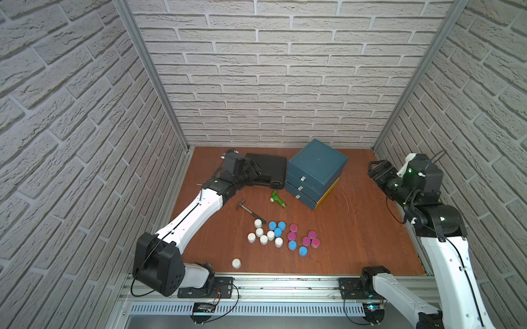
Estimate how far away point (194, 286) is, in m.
0.60
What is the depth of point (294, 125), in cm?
114.9
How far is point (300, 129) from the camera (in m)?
1.18
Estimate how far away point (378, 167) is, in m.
0.58
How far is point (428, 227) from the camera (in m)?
0.41
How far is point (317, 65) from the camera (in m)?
0.88
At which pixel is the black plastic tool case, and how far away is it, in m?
(257, 169), 0.749 m
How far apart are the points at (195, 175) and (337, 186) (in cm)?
77.1
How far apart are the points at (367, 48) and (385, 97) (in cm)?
29.1
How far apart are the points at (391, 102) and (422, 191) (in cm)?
76.6
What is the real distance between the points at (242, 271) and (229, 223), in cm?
21.6
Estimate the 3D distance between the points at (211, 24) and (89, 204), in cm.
75.4
